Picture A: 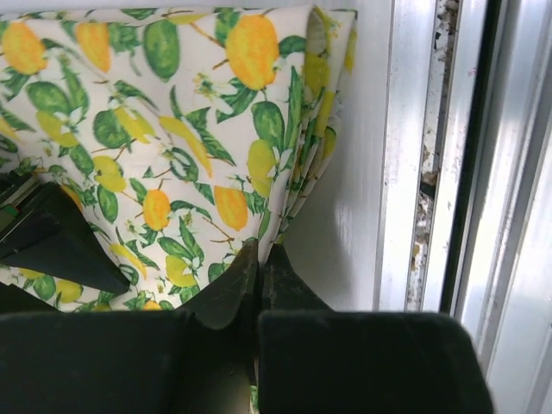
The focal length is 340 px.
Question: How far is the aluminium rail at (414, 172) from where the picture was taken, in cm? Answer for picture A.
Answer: 15.4

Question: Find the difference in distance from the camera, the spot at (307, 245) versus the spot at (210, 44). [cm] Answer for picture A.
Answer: 5.2

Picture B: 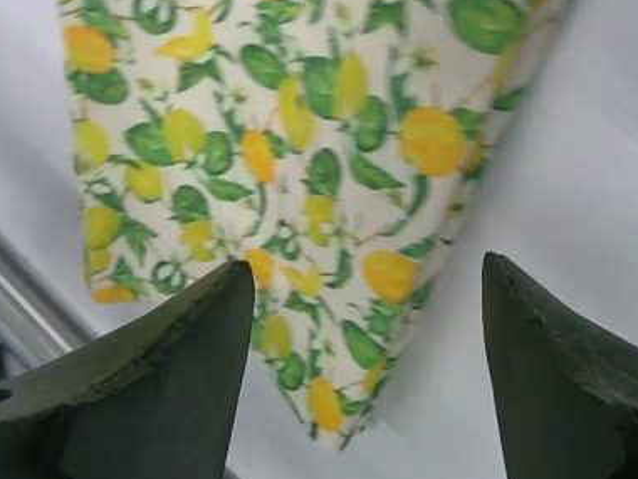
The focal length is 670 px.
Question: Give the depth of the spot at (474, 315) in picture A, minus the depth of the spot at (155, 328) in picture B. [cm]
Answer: 6.8

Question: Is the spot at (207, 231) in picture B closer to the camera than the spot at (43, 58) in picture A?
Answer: No

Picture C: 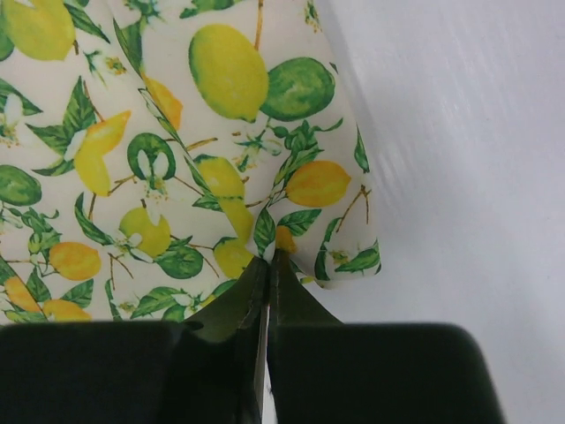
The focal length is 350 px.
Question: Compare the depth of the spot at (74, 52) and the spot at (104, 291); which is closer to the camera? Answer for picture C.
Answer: spot at (74, 52)

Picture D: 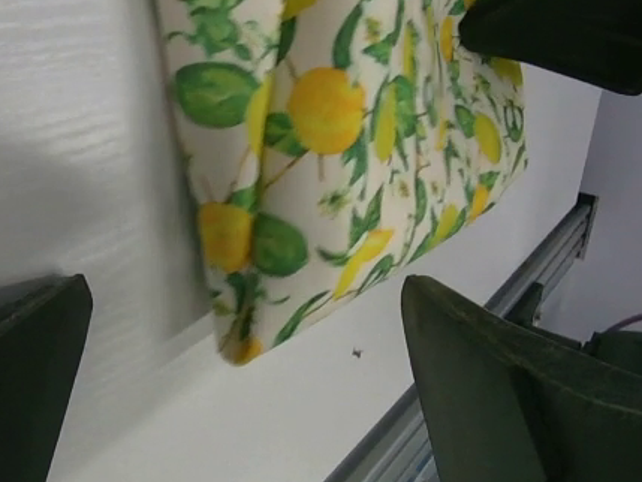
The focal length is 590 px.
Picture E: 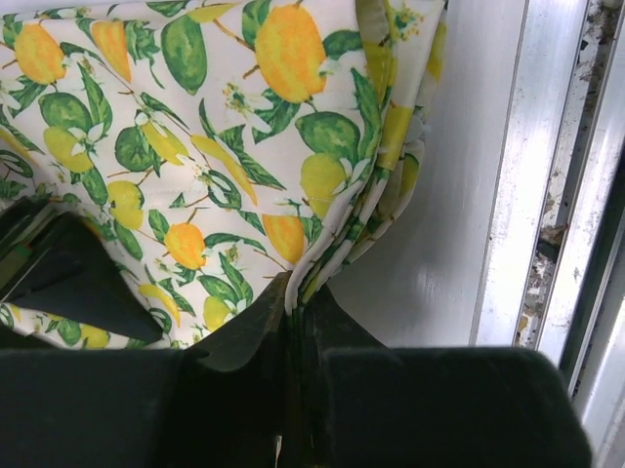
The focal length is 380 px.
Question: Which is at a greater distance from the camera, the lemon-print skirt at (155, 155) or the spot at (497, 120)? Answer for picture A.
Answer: lemon-print skirt at (155, 155)

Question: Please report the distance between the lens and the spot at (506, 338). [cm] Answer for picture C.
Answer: 17.0

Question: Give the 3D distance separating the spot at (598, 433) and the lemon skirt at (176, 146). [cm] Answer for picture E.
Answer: 20.2

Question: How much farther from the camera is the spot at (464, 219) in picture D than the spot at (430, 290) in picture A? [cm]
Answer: 9.1

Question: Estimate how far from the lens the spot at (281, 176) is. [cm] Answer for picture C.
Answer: 14.2

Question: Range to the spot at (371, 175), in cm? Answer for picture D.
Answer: 18.1

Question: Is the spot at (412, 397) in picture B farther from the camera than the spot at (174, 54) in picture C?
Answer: Yes

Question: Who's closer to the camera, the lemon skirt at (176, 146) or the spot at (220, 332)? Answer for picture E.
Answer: spot at (220, 332)

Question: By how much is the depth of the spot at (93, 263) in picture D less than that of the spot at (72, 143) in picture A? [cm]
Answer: 3.6

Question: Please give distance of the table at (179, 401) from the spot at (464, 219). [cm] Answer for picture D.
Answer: 14.7

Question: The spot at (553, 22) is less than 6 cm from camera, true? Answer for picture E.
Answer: No

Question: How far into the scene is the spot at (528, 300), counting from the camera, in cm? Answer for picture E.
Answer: 14.0

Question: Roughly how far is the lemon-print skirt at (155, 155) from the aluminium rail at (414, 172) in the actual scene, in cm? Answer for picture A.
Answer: 12.6

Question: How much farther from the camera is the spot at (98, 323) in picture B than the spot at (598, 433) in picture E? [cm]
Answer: 28.4

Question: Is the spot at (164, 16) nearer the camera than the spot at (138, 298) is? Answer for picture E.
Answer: Yes

